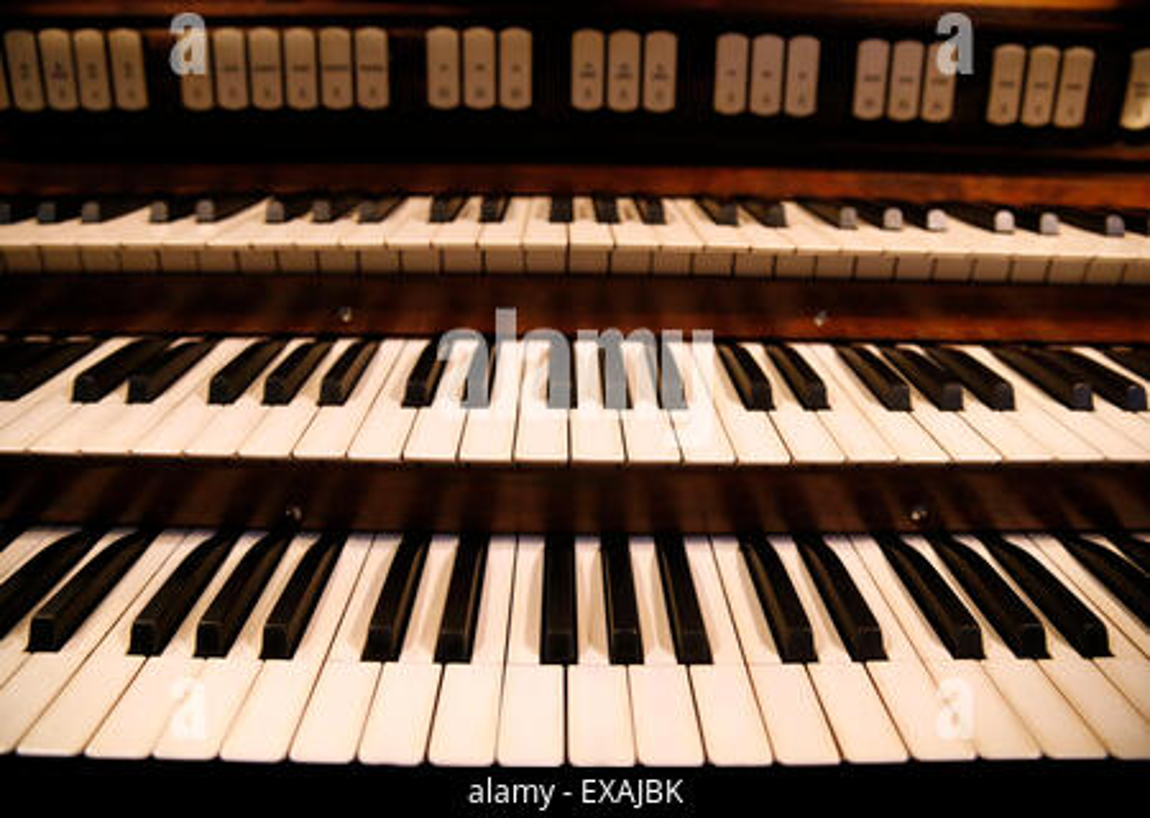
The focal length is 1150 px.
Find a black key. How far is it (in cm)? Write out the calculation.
Position in the image: (558, 604)
Edge pixels: (558, 535), (558, 663)
Apparent size = 663 - 535 = 128 px
True size ~ 5.4 cm
Depth = focal length * true size / apparent size = 1150 * 5.4 / 128 = 48.5 cm
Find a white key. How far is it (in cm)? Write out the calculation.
Position in the image: (295, 673)
Edge pixels: (244, 760), (369, 538)
Apparent size = sqrt((369 - 244)**2 + (760 - 538)**2) = 255 px
True size ~ 9.9 cm
Depth = focal length * true size / apparent size = 1150 * 9.9 / 255 = 44.6 cm
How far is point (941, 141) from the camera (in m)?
0.616
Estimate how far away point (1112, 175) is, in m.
0.626
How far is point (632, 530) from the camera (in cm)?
54.3
